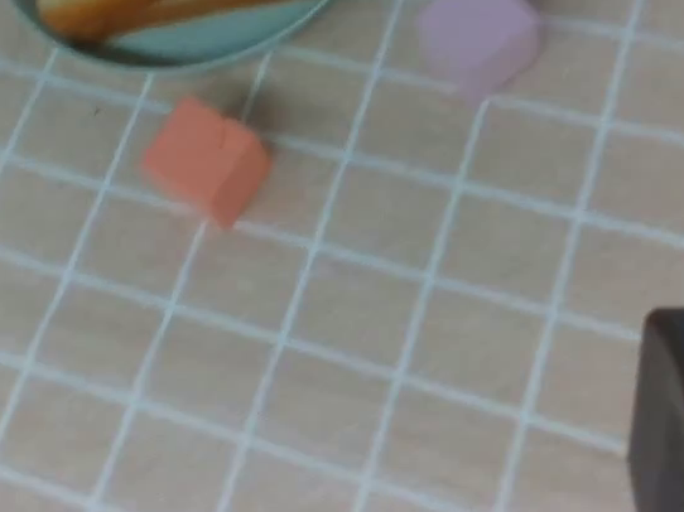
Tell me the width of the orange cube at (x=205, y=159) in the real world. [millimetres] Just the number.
46
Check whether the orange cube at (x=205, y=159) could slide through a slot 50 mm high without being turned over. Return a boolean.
true
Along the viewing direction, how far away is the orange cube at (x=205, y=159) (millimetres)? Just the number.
448
